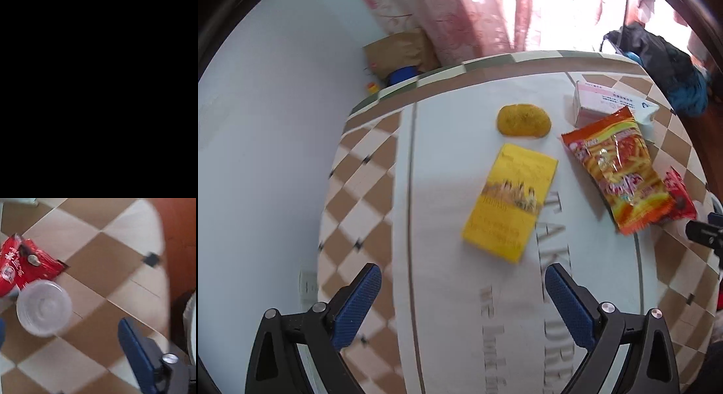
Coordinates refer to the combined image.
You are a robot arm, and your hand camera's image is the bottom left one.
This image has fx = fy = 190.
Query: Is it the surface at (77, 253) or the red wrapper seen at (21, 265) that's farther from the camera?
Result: surface at (77, 253)
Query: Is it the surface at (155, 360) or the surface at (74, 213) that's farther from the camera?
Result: surface at (74, 213)
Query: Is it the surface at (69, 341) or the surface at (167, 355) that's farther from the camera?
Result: surface at (69, 341)
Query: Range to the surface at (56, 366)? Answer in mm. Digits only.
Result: 156
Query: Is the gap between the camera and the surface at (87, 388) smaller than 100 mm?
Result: No
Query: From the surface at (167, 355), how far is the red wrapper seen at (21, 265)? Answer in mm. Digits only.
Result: 116
